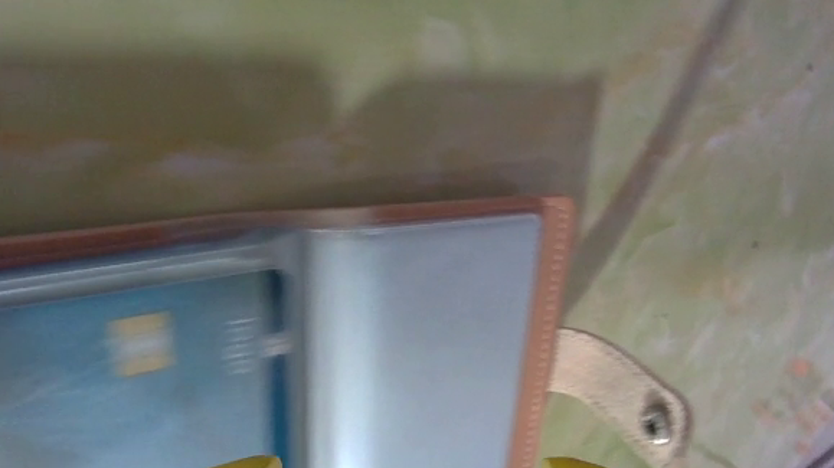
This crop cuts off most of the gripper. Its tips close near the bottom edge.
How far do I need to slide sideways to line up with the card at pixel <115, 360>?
left 0.05 metres
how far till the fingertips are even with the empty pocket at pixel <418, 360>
0.04 metres
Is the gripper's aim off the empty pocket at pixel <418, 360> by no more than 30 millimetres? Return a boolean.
true
